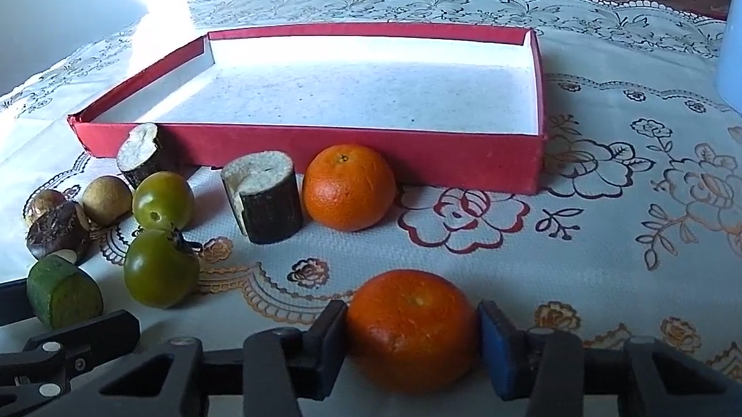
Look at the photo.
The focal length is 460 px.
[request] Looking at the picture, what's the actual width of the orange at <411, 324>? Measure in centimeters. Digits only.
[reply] 3.7
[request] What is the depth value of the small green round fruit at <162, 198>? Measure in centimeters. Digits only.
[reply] 20.5
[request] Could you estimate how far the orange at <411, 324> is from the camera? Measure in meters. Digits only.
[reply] 0.122
